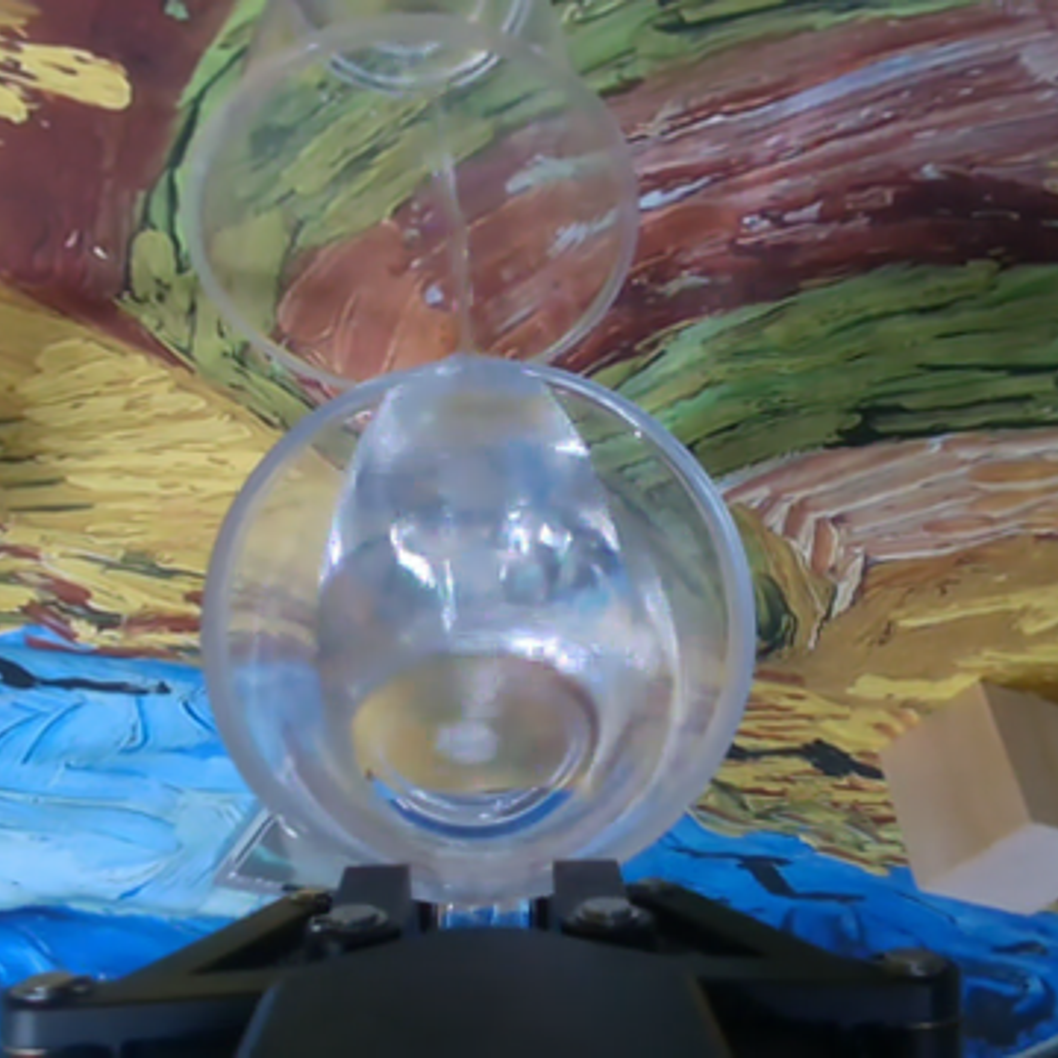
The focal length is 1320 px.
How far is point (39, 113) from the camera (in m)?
0.30
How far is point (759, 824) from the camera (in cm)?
58.2
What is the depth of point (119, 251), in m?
0.33
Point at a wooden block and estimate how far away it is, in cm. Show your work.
Location: (1003, 792)
Edge pixels: (964, 697), (1044, 906)
Span in the image = √((1044 − 964)² + (906 − 697)²) = 224 px
Real span ≈ 8.6 cm
Depth = focal length × real span ÷ span in the image = 1320 × 8.6 ÷ 224 = 50.7 cm
